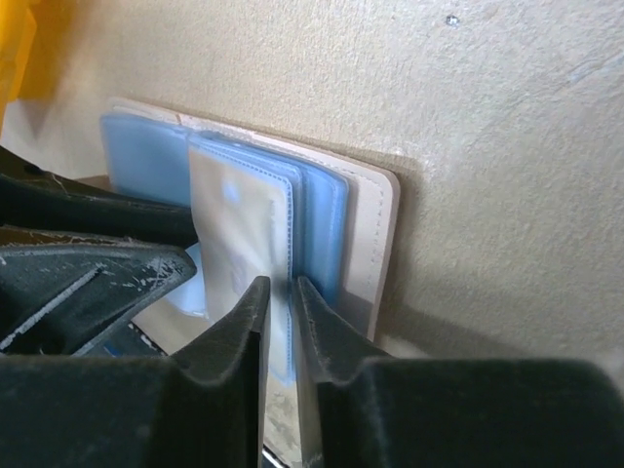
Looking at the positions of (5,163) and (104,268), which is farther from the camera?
(5,163)

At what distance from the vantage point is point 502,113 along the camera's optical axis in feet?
0.31

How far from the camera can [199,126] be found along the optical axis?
0.544 ft

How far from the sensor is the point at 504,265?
0.353 ft

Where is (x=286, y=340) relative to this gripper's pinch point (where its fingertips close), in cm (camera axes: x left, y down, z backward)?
(0.0, 2.5, -1.8)

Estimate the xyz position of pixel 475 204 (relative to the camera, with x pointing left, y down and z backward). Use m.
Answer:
(-0.040, -0.007, -0.106)

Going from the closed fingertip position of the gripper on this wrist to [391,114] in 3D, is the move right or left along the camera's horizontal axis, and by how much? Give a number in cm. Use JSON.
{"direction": "right", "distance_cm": 3.1}

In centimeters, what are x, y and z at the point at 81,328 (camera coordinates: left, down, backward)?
(9.4, 3.8, -16.6)

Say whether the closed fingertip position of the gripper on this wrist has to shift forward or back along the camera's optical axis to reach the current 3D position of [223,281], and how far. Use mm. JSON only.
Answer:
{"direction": "forward", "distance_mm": 30}

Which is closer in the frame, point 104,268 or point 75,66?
point 104,268

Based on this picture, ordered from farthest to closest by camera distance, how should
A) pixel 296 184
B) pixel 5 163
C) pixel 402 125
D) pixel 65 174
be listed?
pixel 65 174, pixel 5 163, pixel 296 184, pixel 402 125

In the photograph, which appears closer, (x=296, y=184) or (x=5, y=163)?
(x=296, y=184)

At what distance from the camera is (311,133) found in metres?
0.13

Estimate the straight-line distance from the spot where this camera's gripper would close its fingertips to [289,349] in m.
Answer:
0.04

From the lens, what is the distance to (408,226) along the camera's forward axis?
122 millimetres

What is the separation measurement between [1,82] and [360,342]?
25.1 centimetres

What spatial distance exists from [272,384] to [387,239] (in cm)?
11.9

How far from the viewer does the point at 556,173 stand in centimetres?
9.2

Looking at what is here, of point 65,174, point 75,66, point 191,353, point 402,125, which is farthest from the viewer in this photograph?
point 65,174

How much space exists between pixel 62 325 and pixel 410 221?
14.2 centimetres

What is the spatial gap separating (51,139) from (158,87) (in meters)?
0.16

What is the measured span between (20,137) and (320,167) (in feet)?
1.06

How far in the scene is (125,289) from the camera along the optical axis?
15.9cm

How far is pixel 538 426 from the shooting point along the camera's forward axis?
3.1 cm

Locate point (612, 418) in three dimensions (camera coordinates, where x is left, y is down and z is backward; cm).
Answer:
(-2.3, 1.4, -3.3)

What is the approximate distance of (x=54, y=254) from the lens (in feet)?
0.48

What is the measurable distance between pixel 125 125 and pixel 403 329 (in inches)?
6.20
